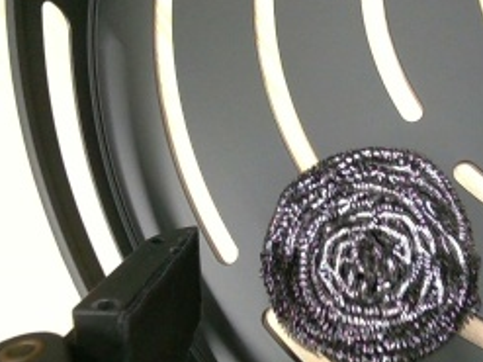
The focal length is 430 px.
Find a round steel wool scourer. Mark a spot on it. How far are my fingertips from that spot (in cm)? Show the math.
Where the fingertips would meet: pixel (341, 253), depth ≈ 11.2 cm
Round steel wool scourer: pixel (370, 257), depth ≈ 10.4 cm
Ahead = object depth - fingertip depth = 10.4 - 11.2 = -0.8 cm
Right of the fingertips ≈ 0.6 cm
Down from the fingertips ≈ 0.0 cm
Total distance = √(ahead² + right² + down²) = √((-0.8)² + 0.6² + 0.0²) = 1.0 cm
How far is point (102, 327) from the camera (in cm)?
6.5
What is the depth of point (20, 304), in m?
0.161
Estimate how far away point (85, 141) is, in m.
0.157
